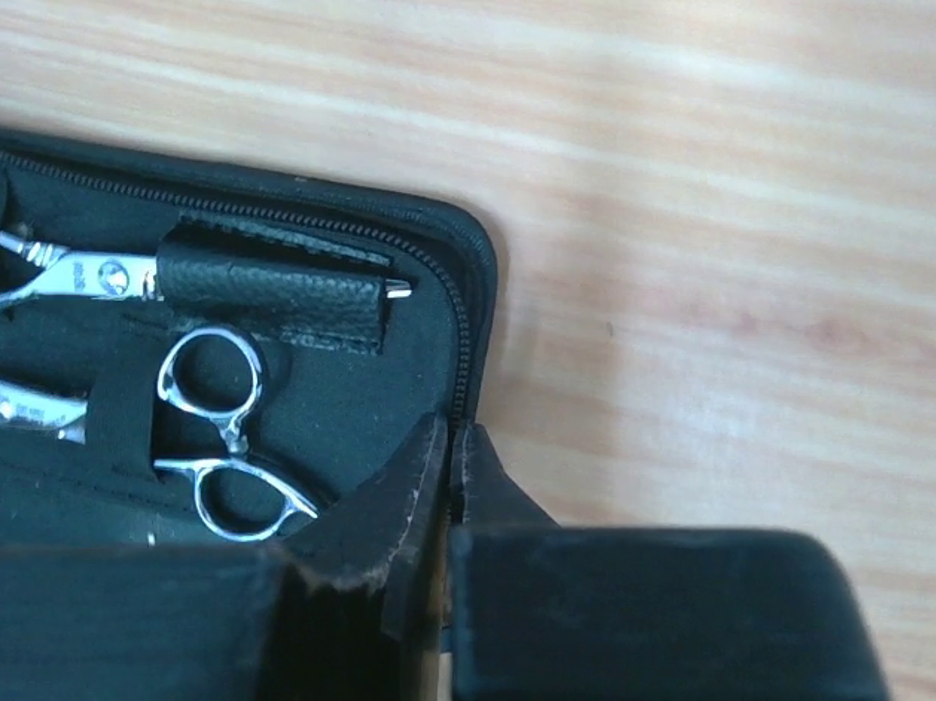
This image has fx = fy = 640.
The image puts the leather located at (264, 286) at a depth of 14.5 centimetres.
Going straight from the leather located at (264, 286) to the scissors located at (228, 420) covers 3.7 centimetres.
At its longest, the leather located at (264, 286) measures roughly 5.4 centimetres.
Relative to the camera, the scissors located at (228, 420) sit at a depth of 15.8 centimetres.
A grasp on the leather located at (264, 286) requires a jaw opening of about 2.2 centimetres.
